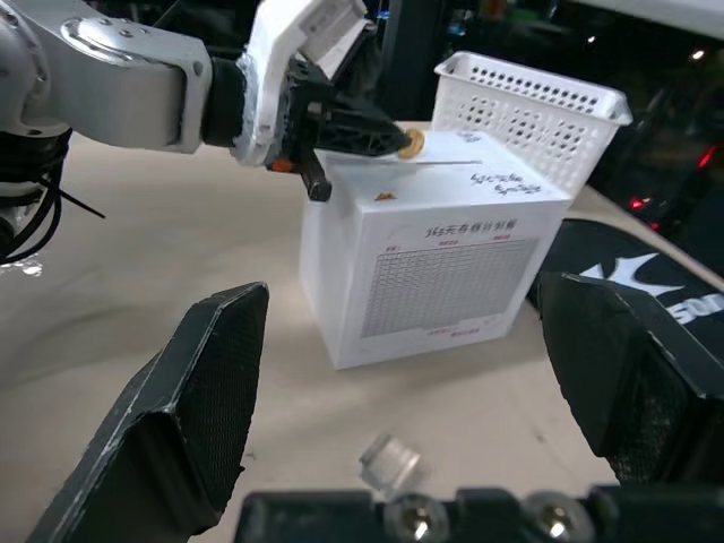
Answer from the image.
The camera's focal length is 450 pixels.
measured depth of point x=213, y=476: 7 centimetres.
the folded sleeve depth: Not in view.
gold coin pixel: x=415, y=139
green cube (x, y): Not in this picture.
